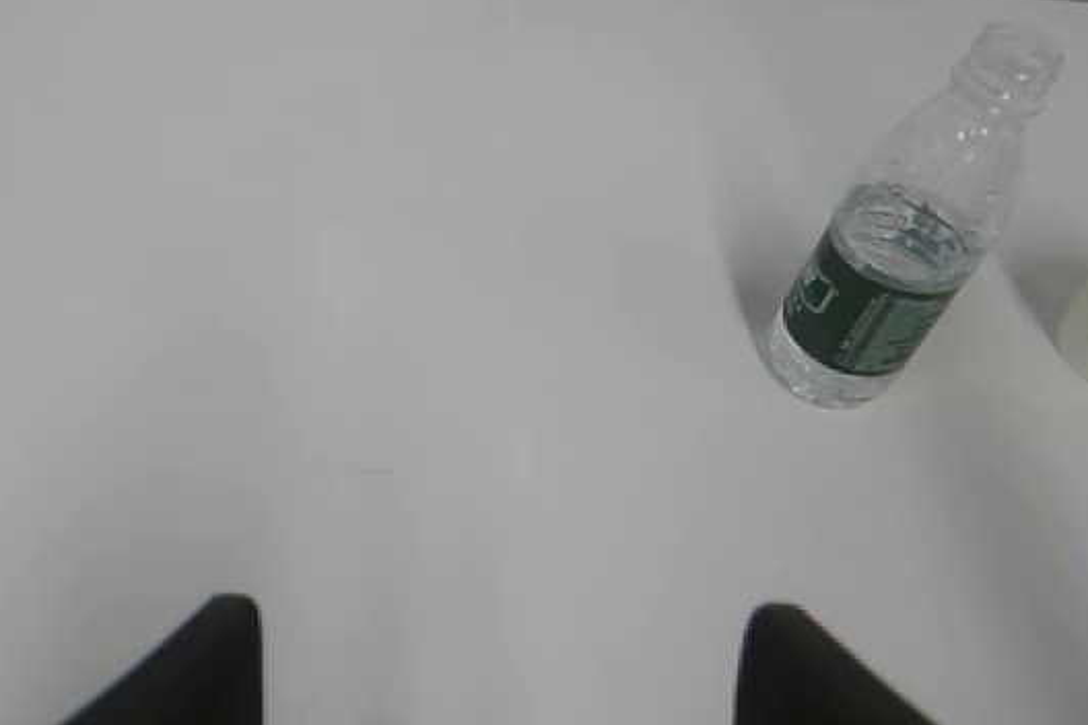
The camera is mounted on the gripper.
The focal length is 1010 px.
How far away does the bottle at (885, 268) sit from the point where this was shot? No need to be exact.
Around 37 centimeters.
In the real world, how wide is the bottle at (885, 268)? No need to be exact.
5 centimeters or so.
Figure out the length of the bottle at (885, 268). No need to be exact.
I'd say 16 centimeters.
